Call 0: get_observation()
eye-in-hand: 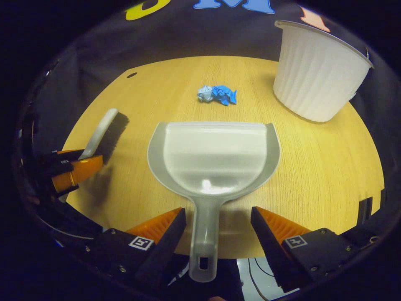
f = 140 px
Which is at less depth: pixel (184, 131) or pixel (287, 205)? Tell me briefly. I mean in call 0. That's pixel (287, 205).
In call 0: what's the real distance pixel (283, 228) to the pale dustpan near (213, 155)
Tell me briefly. Close to 6 inches.
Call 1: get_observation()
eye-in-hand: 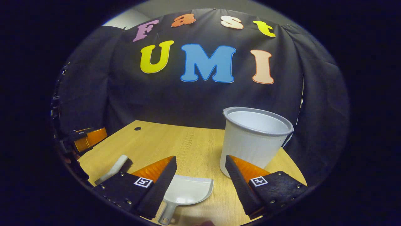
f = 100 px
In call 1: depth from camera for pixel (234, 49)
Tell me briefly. Somewhere near 17 inches.
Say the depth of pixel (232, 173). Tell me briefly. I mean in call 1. It's roughly 4 inches from the lens.
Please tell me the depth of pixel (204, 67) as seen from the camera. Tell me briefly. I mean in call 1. 19 inches, roughly.
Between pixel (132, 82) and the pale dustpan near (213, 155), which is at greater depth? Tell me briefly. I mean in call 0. That would be pixel (132, 82).
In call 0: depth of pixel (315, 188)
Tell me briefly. Approximately 6 inches.
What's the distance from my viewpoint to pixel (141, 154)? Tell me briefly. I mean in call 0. Roughly 9 inches.
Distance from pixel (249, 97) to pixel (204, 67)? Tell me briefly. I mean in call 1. It's about 12 inches.
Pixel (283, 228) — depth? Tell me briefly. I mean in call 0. Looks like 3 inches.
